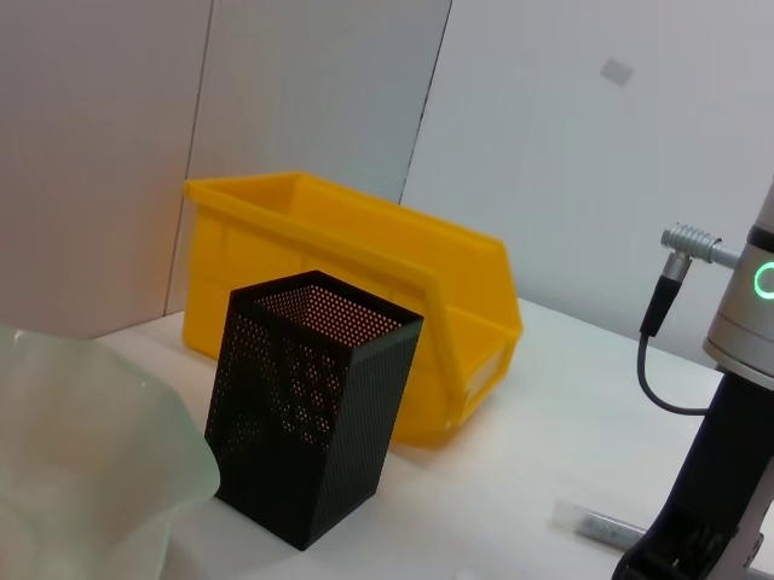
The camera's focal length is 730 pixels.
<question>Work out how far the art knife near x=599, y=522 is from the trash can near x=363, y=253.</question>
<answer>Looks like 0.206 m.</answer>
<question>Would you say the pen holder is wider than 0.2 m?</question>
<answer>no</answer>
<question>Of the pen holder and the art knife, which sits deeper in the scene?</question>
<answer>The art knife, it's more distant.</answer>
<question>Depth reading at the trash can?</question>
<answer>Close to 0.434 m.</answer>
